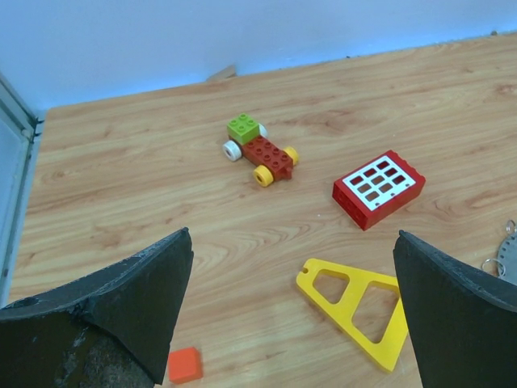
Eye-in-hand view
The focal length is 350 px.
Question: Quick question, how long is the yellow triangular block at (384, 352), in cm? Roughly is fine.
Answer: 11 cm

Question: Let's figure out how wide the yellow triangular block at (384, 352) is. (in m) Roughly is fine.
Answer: 0.08 m

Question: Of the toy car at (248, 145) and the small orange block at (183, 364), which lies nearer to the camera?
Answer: the small orange block

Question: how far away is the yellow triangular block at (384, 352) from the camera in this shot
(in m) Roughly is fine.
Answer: 0.33 m

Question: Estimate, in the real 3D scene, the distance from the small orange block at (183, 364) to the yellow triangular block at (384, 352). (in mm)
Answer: 187 mm

